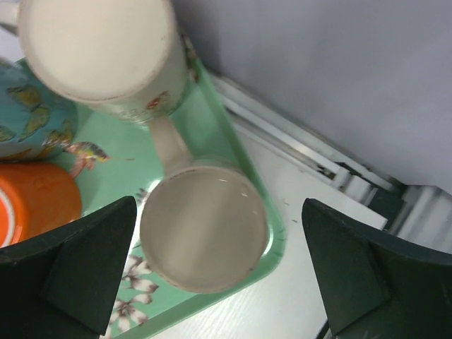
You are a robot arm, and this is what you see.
Query: If the cream mug at (99, 49) and the beige mug at (205, 236) swapped places, which way would the beige mug at (205, 236) have to move across the image, right or left?
Result: Left.
Query: Sweeping your eyes across the image from left to right, which do you reach first, the cream mug at (99, 49) or the beige mug at (205, 236)?
Result: The cream mug.
